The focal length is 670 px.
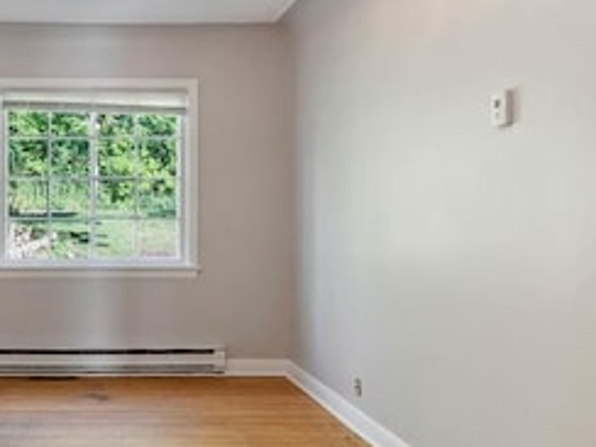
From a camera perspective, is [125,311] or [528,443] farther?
[125,311]

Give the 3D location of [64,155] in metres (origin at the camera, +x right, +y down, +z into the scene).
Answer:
(-1.76, -0.53, 4.86)

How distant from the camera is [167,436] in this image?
11.6 ft

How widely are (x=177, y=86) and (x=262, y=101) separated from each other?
649mm

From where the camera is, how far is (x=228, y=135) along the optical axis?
16.8ft

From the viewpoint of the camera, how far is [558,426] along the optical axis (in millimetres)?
2374

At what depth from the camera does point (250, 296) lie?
16.8 ft

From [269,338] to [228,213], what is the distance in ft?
3.23

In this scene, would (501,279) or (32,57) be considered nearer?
(501,279)

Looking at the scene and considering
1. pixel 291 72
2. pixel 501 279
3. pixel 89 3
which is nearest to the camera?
pixel 501 279

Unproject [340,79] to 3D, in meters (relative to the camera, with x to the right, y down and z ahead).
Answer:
(0.20, -0.85, 4.24)

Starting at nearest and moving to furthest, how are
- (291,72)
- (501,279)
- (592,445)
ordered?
1. (592,445)
2. (501,279)
3. (291,72)

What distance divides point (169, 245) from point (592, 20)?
3.42m

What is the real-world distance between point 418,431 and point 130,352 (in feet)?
7.75

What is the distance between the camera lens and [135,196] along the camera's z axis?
5.02 meters

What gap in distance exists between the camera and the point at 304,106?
4906 mm

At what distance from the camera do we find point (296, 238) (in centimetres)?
506

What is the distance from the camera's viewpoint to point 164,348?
4912 millimetres

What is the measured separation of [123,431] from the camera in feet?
11.6

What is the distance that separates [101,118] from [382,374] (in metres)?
2.78

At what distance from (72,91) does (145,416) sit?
2.44 meters

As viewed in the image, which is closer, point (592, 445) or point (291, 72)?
point (592, 445)

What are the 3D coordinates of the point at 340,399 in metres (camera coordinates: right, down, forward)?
(0.21, 1.04, 4.17)
